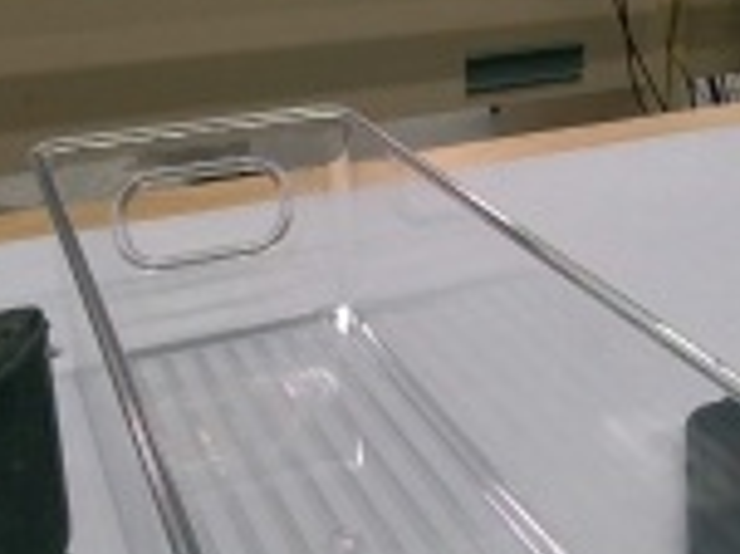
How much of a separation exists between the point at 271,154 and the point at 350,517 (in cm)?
12.3

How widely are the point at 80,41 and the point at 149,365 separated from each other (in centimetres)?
121.2

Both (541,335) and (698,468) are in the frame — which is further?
(541,335)

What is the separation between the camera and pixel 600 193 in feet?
1.58

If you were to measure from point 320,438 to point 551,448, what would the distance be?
77 millimetres

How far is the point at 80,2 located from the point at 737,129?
43.11 inches

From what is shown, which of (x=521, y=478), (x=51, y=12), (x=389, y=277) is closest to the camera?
(x=521, y=478)

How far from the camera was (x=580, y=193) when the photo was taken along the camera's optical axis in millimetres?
481

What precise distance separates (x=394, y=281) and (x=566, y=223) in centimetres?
14.9

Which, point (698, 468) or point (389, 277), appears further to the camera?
point (389, 277)

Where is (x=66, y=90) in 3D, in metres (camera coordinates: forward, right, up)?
(1.483, -0.408, 0.253)

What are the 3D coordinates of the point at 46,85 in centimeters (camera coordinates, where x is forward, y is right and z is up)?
(147.2, -43.1, 25.8)

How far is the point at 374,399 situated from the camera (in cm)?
31.8

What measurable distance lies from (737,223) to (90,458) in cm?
28.0

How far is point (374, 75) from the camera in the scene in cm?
163.4

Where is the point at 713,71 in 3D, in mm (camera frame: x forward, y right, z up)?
(1856, 615, 368)

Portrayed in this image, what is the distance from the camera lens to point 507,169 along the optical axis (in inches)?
20.33

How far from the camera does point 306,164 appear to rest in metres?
0.34

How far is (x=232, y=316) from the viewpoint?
35.9 cm

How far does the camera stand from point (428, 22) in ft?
5.34

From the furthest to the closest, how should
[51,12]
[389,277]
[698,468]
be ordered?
[51,12] → [389,277] → [698,468]

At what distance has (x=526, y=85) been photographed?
5.698ft
